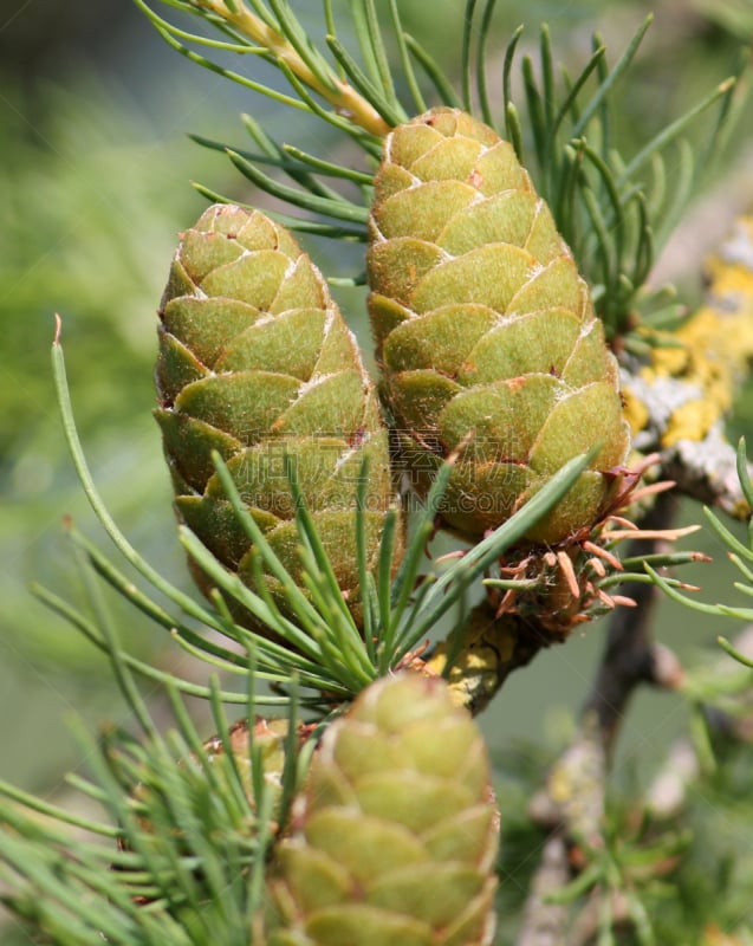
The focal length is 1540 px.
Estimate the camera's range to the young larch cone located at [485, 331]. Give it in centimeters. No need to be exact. 11 cm
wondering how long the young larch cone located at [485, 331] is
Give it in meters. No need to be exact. 0.03 m
